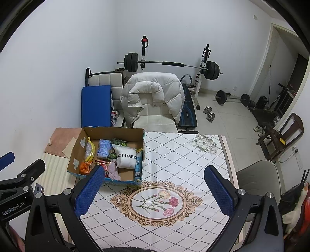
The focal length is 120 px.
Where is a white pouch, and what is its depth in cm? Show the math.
Position in the image: (127, 156)
Endpoints: (122, 168), (124, 146)
Size in pixels = √((124 - 122)² + (168 - 146)²) = 22 px
True size ≈ 10.0 cm
Depth = focal length × true size / size in pixels = 120 × 10.0 / 22 = 54.5 cm
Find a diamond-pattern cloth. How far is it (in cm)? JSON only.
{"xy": [178, 159], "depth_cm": 59.5}
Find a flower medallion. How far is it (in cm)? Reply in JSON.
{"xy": [156, 201], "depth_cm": 45.8}
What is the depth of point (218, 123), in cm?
180.0
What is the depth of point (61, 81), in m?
0.65
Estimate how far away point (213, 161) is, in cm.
59.1
